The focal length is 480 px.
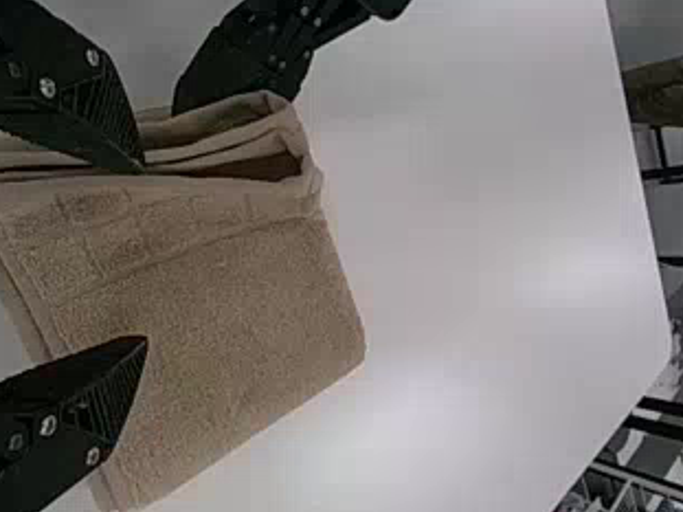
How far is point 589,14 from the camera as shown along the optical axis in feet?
1.913

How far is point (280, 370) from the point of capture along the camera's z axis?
0.282 meters

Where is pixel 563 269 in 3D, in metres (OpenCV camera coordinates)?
(0.244, 0.015, 0.536)

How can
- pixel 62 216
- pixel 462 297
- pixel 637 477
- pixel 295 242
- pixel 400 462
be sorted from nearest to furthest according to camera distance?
pixel 62 216, pixel 295 242, pixel 400 462, pixel 462 297, pixel 637 477

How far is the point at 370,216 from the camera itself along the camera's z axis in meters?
0.372

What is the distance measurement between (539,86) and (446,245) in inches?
8.89

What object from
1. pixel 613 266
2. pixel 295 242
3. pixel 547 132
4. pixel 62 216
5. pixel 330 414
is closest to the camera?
pixel 62 216

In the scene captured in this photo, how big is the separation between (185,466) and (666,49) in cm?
322.4

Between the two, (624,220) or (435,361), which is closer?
(435,361)

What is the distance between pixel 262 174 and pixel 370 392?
0.197 meters

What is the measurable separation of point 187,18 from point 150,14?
23mm

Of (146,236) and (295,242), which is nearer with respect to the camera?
(146,236)

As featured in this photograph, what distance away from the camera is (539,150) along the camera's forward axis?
51.3 cm

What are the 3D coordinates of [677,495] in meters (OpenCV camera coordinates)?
(1.080, 0.772, 1.582)

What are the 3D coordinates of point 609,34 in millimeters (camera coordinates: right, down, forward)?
(337, -279, 610)

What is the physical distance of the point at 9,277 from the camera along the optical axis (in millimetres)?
213

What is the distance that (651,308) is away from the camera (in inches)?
26.28

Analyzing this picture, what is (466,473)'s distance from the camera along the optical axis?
43.5 cm

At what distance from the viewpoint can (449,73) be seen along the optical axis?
0.429 metres

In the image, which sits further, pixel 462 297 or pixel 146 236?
pixel 462 297

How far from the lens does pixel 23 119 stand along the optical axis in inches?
5.43

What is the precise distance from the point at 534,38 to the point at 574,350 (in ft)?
1.129

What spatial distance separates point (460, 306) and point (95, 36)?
1.130 feet
